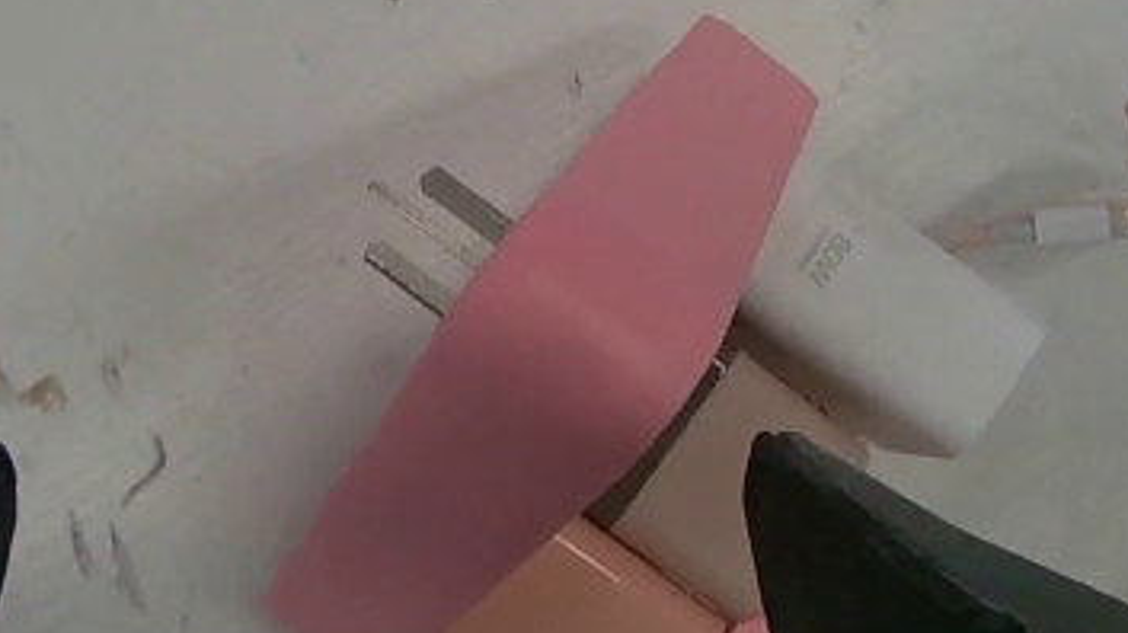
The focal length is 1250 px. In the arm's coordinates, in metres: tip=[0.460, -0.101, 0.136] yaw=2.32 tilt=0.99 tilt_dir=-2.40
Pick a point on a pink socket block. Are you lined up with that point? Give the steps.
Pink socket block: at (583, 334)
Where the gripper would land if it went straight down: (387, 449)
Gap right in the picture: about 0.024 m
Gap up in the picture: about 0.014 m
Picture right, in the arm's axes = (cos(yaw), sin(yaw)) = (cos(2.32), sin(2.32)) = (-0.681, 0.732)
Picture up, in the arm's axes = (-sin(yaw), cos(yaw)) = (-0.732, -0.681)
Move = gap right * picture right + gap up * picture up = 0.024 * (-0.681, 0.732) + 0.014 * (-0.732, -0.681) = (-0.027, 0.008) m
Target = tip + move = (0.460, -0.101) + (-0.027, 0.008) = (0.433, -0.093) m
Distance to move = sqrt((-0.027)^2 + 0.008^2) = 0.028 m
Lined up (within 0.02 m)? 0.028 >= 0.02, so no
